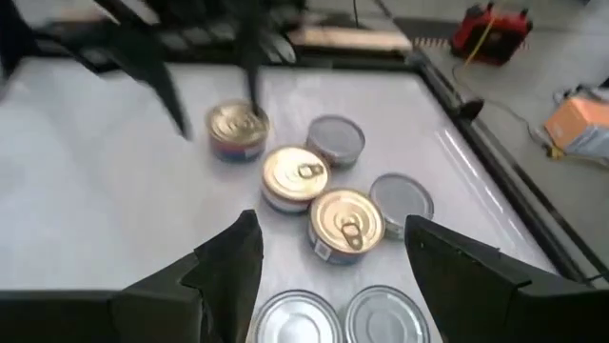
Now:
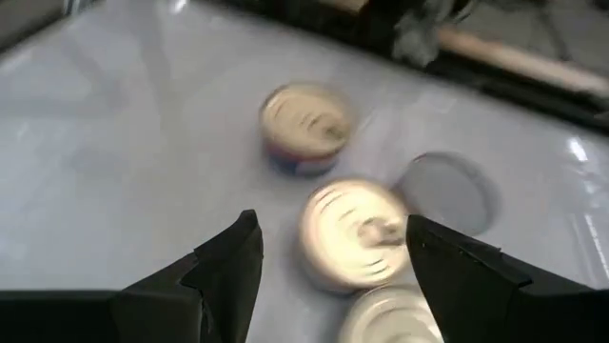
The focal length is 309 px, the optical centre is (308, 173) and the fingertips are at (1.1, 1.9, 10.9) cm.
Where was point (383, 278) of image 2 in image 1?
[320, 189]
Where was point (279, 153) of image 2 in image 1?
[228, 150]
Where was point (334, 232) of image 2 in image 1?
[285, 179]
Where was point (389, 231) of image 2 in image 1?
[313, 166]
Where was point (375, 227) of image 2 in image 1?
[307, 168]
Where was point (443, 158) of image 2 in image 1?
[328, 119]
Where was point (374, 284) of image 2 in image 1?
[316, 194]
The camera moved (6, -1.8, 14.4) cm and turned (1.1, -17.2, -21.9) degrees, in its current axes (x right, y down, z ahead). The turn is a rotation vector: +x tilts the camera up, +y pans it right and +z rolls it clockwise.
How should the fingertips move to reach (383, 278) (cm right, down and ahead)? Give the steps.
In image 1: (320, 189)
Lens distortion: small
Without the rotation = (320, 189) rotated by (-1.1, 17.2, 21.9) degrees = (406, 218)
Parallax in y = 218 - 278 = -60 px
Pixels from centre = 218 - 173 = 45 px
Depth = (focal length * move down - pixels from centre * move ahead) / parallax = (309 * (-1.8) - 45 * 14.4) / (-60) = (-556.2 - 648) / (-60) = -1204.2 / (-60) = 20.1 cm
Right of the camera = (x - centre x) * depth / focal length = (383 - 308) * 20.1 / 309 = 4.9 cm
Down from the camera = (y - centre y) * depth / focal length = (278 - 173) * 20.1 / 309 = 6.8 cm
Offset = (right, down, depth) - fingertips = (4.9, 6.8, 20.1) - (1.1, 1.9, 10.9) = (3.8, 4.9, 9.2) cm
Between the fingers? no
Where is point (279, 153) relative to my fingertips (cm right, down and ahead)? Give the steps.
In image 1: (228, 150)
Lens distortion: small
Without the rotation = (228, 150) rotated by (-1.1, 17.2, 21.9) degrees = (333, 146)
Parallax in x = 333 - 279 = 54 px
Pixels from centre = 333 - 308 = 25 px
Depth = (focal length * move right - pixels from centre * move ahead) / parallax = (309 * 6 - 25 * 14.4) / 54 = (1854 - 360) / 54 = 1494 / 54 = 27.7 cm
Right of the camera = (x - centre x) * depth / focal length = (279 - 308) * 27.7 / 309 = -2.6 cm
Down from the camera = (y - centre y) * depth / focal length = (153 - 173) * 27.7 / 309 = -1.8 cm
Offset = (right, down, depth) - fingertips = (-2.6, -1.8, 27.7) - (1.1, 1.9, 10.9) = (-3.7, -3.7, 16.8) cm
Between the fingers? no
